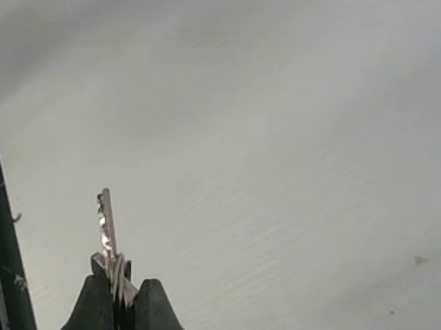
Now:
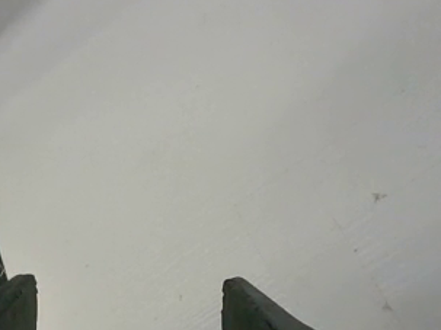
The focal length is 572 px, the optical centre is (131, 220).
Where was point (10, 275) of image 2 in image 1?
[33, 292]
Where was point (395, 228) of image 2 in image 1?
[435, 295]
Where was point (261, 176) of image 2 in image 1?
[299, 224]
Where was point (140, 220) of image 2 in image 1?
[170, 253]
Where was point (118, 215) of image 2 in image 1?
[148, 245]
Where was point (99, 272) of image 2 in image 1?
hidden
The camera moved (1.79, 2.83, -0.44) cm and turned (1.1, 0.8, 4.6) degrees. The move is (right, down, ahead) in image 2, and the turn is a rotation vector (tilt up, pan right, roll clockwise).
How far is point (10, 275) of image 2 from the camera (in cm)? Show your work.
In image 1: (33, 292)
Lens distortion: small
Without the rotation = (33, 292) rotated by (-1.1, -0.8, -4.6) degrees = (31, 311)
Disparity in y = 311 − 275 = 36 px
Pixels from centre = 311 − 220 = 91 px
Depth = (focal length × move down − pixels from centre × move ahead) / disparity = (572 × 2.83 − 91 × (-0.44)) / 36 = (1618.76 − (-40.04)) / 36 = 1658.8 / 36 = 46.1 cm
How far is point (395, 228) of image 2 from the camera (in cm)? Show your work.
In image 1: (435, 295)
Lens distortion: small
Without the rotation = (435, 295) rotated by (-1.1, -0.8, -4.6) degrees = (431, 281)
Disparity in y = 281 − 228 = 53 px
Pixels from centre = 281 − 220 = 61 px
Depth = (focal length × move down − pixels from centre × move ahead) / disparity = (572 × 2.83 − 61 × (-0.44)) / 53 = (1618.76 − (-26.84)) / 53 = 1645.6 / 53 = 31.0 cm
